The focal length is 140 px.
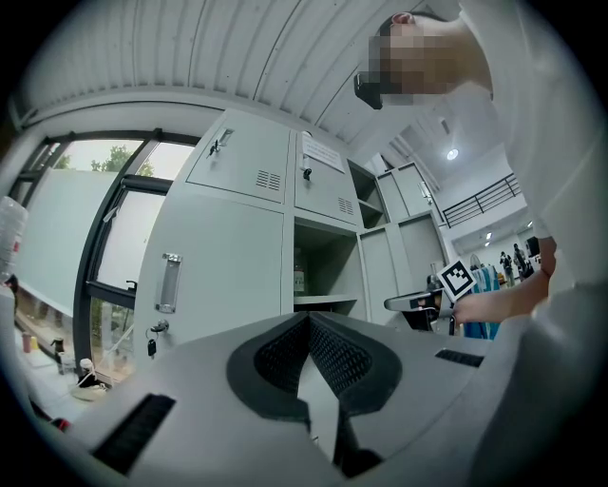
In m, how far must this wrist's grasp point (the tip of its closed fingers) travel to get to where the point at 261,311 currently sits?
0.207

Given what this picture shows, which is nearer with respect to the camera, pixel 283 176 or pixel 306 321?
pixel 306 321

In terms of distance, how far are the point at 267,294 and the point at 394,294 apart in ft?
1.147

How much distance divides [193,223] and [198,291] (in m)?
0.142

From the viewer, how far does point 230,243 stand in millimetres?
285

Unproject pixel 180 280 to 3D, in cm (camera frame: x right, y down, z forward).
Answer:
(-23.5, 7.1, 21.3)

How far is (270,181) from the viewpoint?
0.391m

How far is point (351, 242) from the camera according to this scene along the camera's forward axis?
53.7 cm

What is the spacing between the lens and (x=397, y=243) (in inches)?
15.47

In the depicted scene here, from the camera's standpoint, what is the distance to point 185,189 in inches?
10.52

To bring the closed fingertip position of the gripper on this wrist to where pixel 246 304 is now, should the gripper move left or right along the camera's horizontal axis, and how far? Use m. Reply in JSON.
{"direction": "left", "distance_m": 0.125}

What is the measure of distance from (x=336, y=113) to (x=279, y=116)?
64.1 centimetres

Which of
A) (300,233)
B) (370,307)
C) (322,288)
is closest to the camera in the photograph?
(370,307)

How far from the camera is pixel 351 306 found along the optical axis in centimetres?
47.0

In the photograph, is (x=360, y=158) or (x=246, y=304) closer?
(x=246, y=304)

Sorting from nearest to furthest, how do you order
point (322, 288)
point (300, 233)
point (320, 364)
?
point (320, 364) < point (300, 233) < point (322, 288)

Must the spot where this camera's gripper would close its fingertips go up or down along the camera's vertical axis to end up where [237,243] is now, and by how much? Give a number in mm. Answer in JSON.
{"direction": "up", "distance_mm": 52}

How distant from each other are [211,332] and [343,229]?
0.452 meters

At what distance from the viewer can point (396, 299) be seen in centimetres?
26.9

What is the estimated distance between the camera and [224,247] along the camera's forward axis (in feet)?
0.905

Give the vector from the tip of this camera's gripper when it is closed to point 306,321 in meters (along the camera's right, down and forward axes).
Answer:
(-0.007, 0.005, -0.012)

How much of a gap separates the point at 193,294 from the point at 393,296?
490mm

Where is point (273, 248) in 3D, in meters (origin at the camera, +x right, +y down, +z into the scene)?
(-0.075, 0.015, 0.328)

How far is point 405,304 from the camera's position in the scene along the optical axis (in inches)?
9.89

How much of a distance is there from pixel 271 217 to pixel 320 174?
291 millimetres

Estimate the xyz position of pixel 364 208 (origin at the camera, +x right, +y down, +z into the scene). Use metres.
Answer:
(0.317, -0.181, 0.732)

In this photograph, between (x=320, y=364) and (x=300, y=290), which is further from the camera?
(x=300, y=290)
